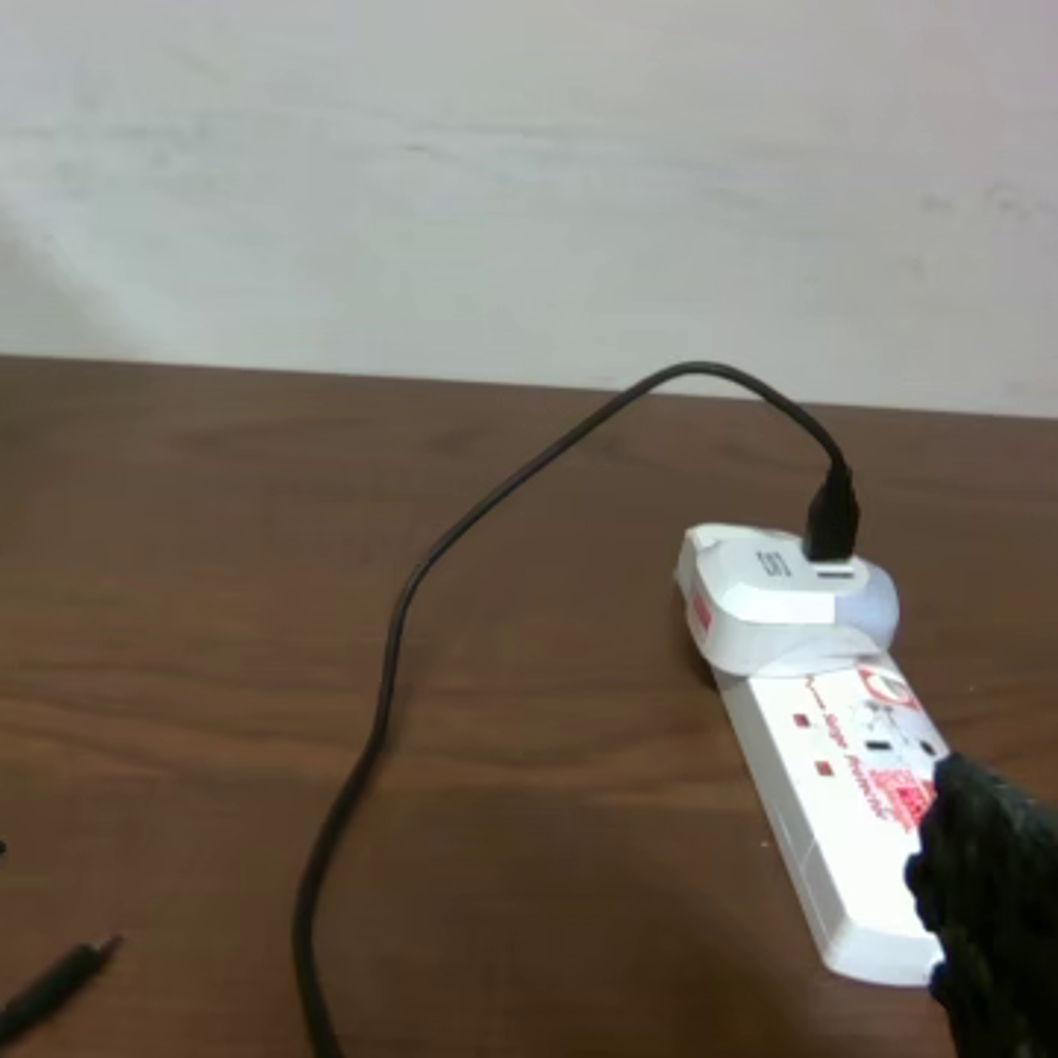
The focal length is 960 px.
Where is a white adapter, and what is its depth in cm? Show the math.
Location: (792, 618)
Edges: (756, 776), (922, 709)
Apparent size = √((922 - 756)² + (776 - 709)²) = 179 px
Physical size ≈ 6.1 cm
Depth = focal length · physical size / apparent size = 960 · 6.1 / 179 = 32.7 cm
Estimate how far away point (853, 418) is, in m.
0.587
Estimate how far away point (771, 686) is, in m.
0.335
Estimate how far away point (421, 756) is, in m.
0.327
